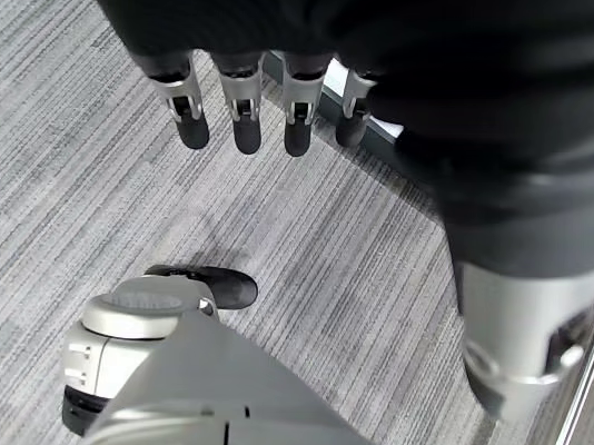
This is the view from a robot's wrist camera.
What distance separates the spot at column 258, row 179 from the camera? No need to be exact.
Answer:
632 millimetres
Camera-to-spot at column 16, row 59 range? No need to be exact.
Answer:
561 millimetres
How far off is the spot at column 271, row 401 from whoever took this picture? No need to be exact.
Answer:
131 millimetres
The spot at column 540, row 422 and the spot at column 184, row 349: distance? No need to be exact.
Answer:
833 millimetres
